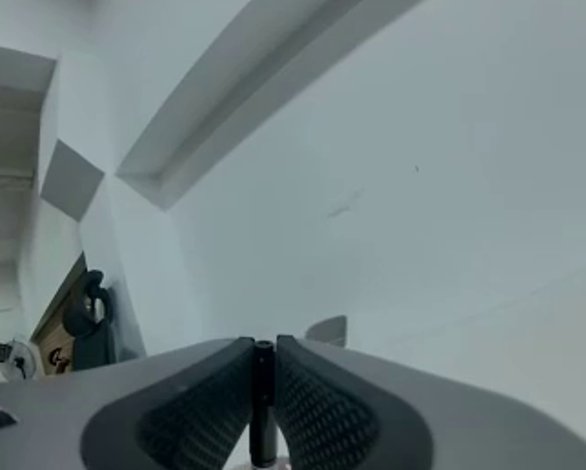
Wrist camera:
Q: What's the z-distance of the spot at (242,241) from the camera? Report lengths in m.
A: 0.740 m
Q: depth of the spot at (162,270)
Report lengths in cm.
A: 84.8 cm
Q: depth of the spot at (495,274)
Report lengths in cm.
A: 43.4 cm
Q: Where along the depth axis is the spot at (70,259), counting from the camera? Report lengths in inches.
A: 54.4 in
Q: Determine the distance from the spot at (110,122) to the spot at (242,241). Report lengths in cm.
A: 71.0 cm
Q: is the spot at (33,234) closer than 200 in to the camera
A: Yes
